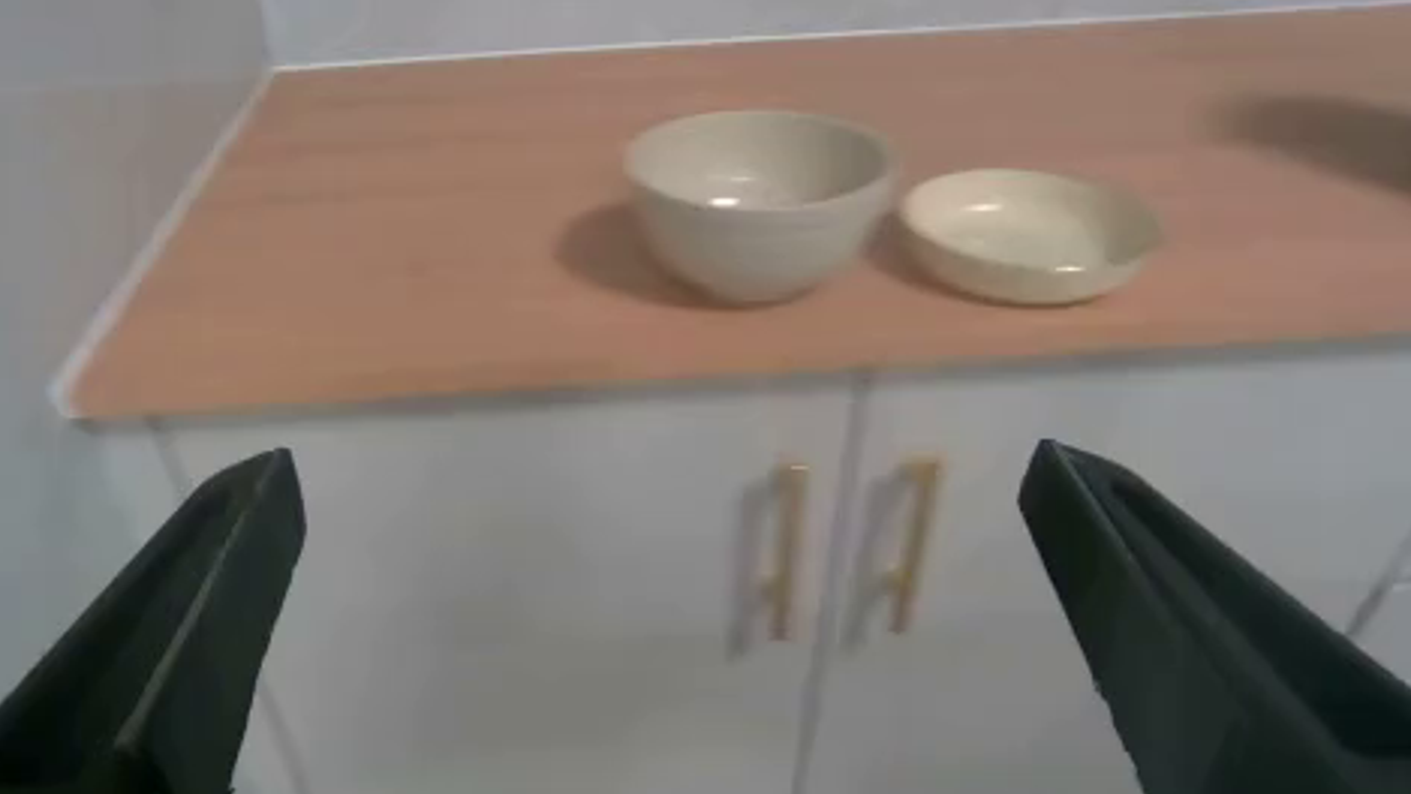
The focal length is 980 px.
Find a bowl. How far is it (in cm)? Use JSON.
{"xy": [762, 184], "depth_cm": 58.8}
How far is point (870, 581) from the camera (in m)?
0.651
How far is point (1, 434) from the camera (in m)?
0.449
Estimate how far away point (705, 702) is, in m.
0.721
